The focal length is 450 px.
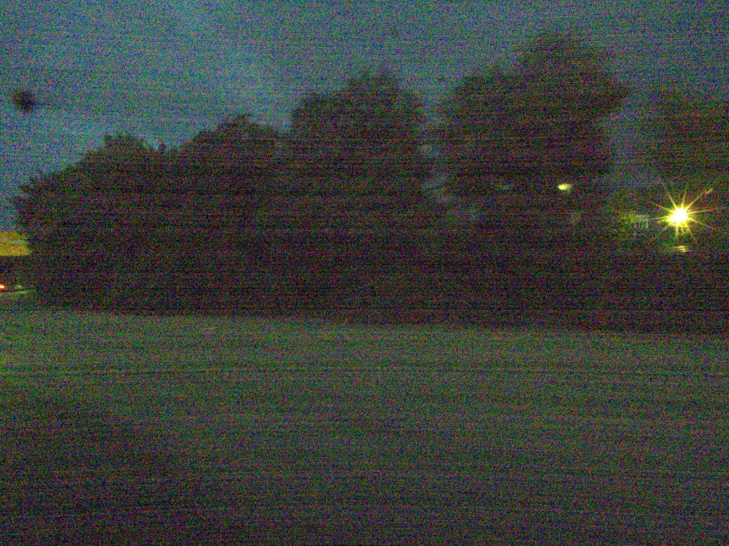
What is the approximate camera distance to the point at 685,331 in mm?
15389

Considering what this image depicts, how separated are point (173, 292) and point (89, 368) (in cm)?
1825

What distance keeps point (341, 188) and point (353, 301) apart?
16.7ft

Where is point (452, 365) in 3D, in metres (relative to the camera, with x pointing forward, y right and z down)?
(7.97, 1.56, 1.58)

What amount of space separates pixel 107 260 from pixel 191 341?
21.1 meters

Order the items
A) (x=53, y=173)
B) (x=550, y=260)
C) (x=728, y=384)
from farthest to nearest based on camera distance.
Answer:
1. (x=53, y=173)
2. (x=550, y=260)
3. (x=728, y=384)

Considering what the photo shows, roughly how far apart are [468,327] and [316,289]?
27.9ft

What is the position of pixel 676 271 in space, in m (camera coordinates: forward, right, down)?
(15.62, 10.86, -0.04)

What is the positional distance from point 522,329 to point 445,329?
301cm

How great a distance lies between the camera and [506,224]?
17.0 meters

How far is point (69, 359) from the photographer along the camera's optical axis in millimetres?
9163

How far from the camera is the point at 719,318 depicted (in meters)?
14.8

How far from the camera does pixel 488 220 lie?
17.6 m

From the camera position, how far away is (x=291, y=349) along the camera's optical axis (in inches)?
374

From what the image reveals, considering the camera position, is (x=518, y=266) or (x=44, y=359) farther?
(x=518, y=266)

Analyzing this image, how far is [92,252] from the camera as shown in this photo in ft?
94.3

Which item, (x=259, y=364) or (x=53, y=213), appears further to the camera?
(x=53, y=213)

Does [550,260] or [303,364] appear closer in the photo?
[303,364]

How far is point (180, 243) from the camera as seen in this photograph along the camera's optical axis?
86.7 feet

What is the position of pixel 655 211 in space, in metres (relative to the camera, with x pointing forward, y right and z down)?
(19.59, 12.68, -2.57)

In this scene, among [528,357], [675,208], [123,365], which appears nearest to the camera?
[123,365]

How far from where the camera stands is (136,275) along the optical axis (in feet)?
87.8

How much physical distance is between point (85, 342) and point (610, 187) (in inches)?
882
